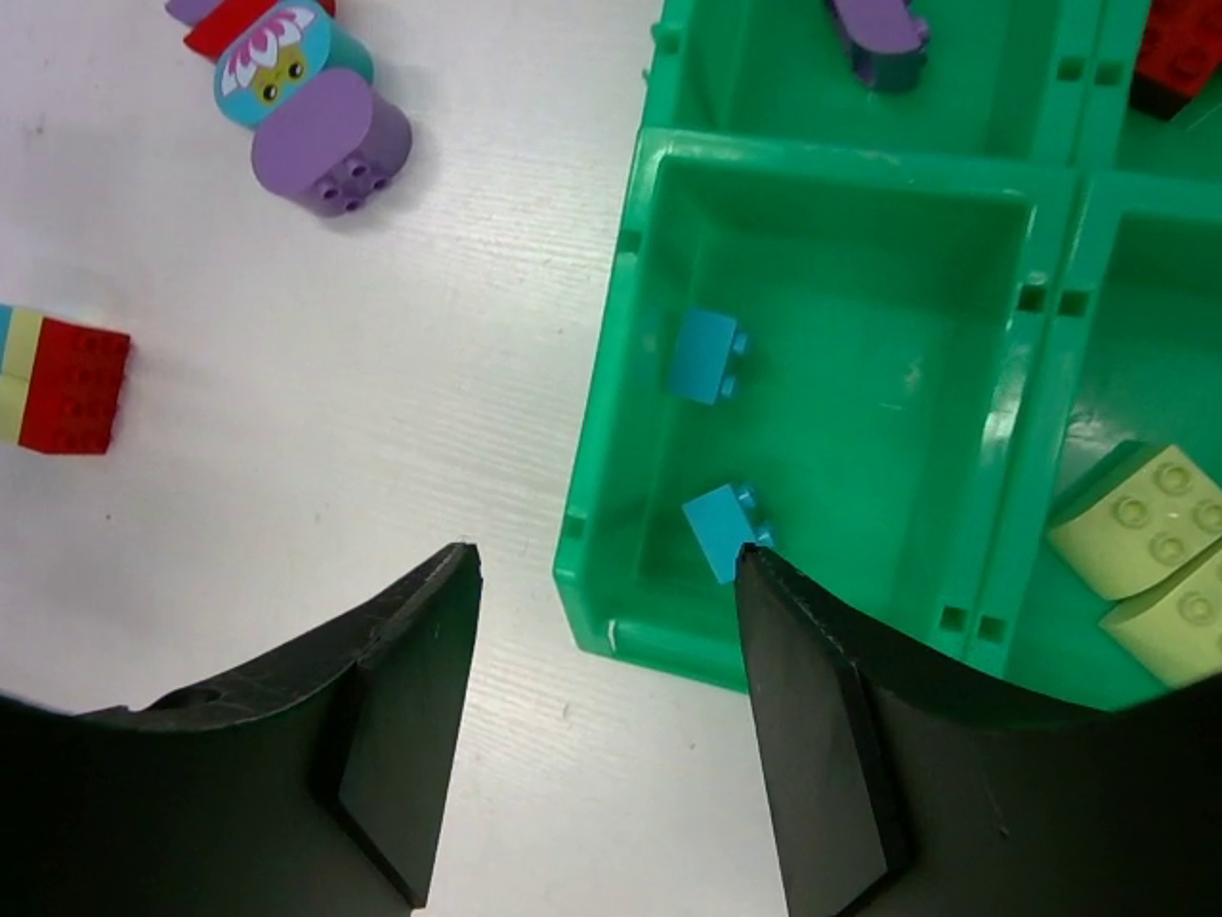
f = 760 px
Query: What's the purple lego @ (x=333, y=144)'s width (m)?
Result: 0.059
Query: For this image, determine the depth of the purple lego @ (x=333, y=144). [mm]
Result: 309
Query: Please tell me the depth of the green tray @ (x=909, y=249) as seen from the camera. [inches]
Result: 9.9
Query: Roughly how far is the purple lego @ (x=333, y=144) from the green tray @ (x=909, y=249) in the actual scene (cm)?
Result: 23.0
